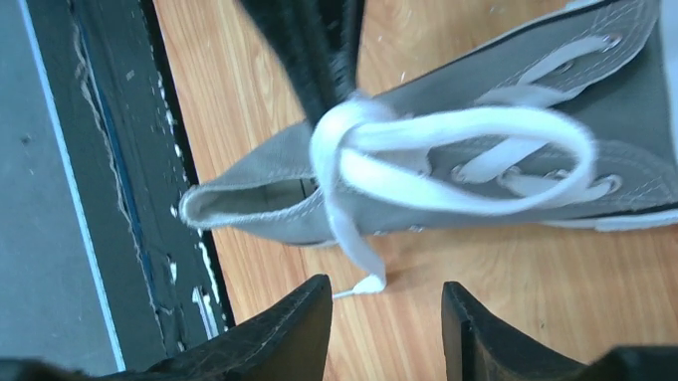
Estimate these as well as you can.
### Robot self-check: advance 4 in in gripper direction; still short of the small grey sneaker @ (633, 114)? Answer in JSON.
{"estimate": false}

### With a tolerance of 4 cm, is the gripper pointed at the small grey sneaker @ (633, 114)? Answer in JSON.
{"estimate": false}

